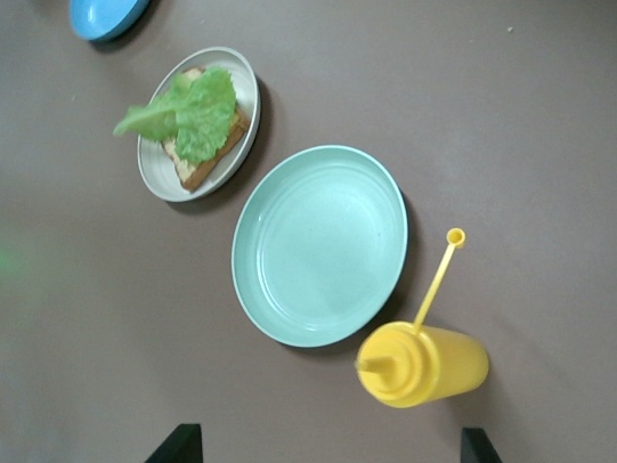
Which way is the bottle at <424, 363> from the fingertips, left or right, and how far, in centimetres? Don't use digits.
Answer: Four centimetres right
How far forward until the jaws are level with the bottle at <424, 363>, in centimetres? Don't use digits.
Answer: Seven centimetres
